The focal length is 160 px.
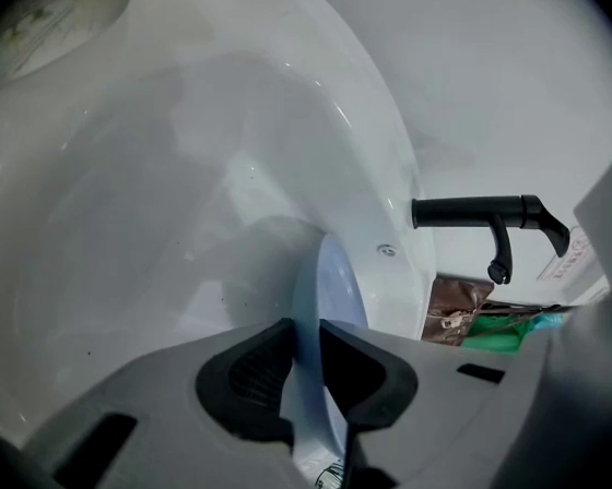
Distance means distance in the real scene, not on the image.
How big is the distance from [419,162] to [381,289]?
0.27 m

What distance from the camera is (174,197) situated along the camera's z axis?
0.392 ft

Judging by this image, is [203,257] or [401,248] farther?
[401,248]

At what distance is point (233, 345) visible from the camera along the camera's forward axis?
0.233 ft

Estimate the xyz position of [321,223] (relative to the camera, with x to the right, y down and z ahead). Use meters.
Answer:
(0.022, -0.029, 0.224)

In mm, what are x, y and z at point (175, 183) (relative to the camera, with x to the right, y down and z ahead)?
(-116, -54, 118)

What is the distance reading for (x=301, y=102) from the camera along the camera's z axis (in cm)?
10.2

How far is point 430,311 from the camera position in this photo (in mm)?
474

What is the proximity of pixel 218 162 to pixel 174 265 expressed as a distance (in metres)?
0.11

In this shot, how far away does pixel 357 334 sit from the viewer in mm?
84

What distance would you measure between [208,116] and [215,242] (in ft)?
0.40

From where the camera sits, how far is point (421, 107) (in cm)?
16.3

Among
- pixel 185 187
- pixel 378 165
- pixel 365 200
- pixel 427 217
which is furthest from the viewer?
pixel 427 217

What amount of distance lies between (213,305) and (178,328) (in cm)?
4.3

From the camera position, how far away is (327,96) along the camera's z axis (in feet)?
0.32

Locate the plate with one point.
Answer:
(337,290)

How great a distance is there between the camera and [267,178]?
174 millimetres

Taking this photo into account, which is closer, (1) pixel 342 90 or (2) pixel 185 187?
(1) pixel 342 90
